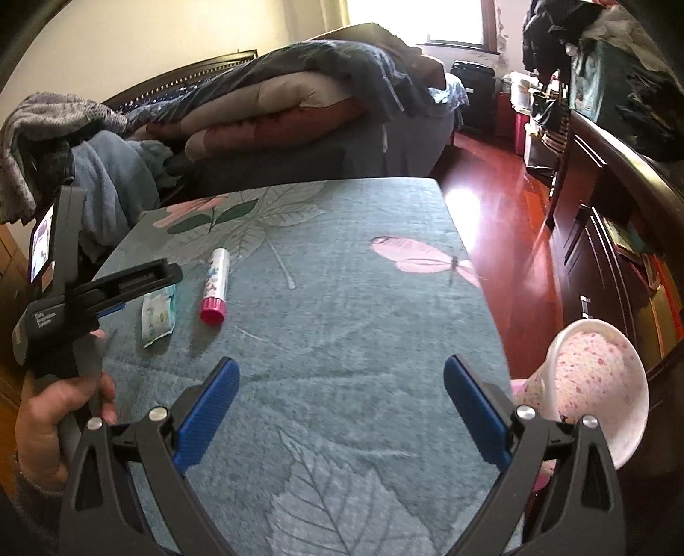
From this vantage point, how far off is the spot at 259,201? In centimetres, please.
37.0

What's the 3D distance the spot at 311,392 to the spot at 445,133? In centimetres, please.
153.8

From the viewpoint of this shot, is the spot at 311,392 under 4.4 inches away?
no

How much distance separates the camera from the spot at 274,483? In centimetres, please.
12.8

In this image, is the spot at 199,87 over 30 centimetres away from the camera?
yes

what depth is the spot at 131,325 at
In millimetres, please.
229

